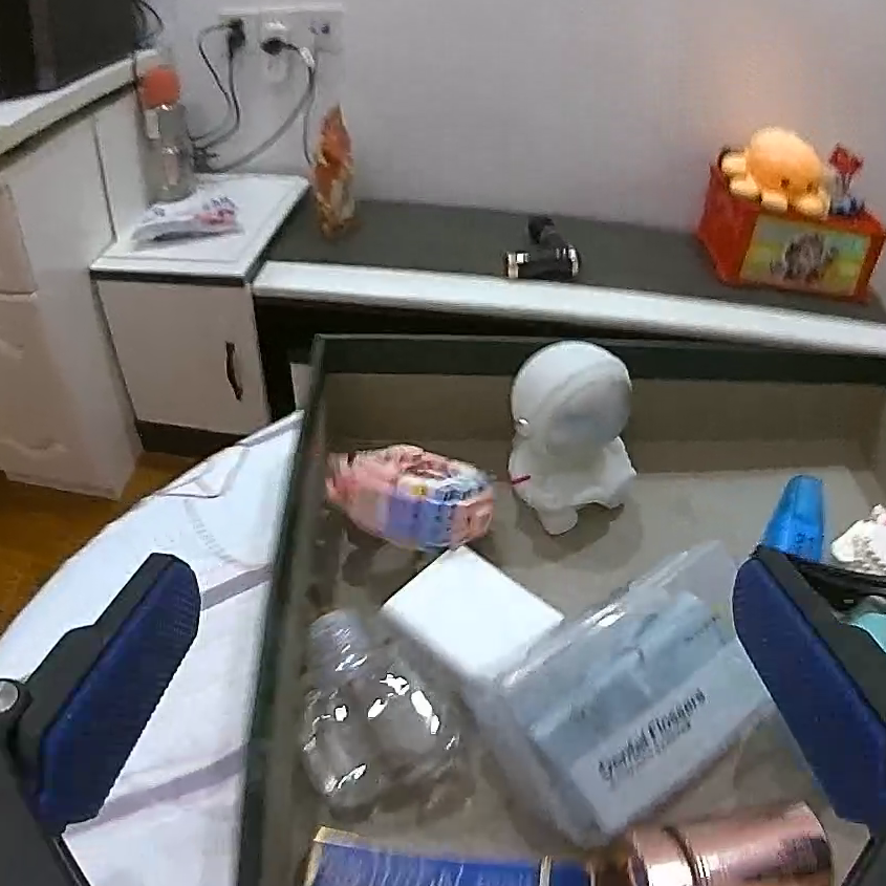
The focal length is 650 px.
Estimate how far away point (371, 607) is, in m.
0.22
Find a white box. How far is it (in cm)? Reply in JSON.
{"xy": [470, 608], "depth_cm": 19.6}
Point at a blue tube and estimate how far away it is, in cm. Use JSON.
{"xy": [445, 881], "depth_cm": 13.2}
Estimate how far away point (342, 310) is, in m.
0.99
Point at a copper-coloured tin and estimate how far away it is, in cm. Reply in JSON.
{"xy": [717, 866], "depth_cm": 11.2}
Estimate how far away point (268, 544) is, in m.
0.24
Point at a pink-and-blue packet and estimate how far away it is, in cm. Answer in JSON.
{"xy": [408, 494], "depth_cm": 22.0}
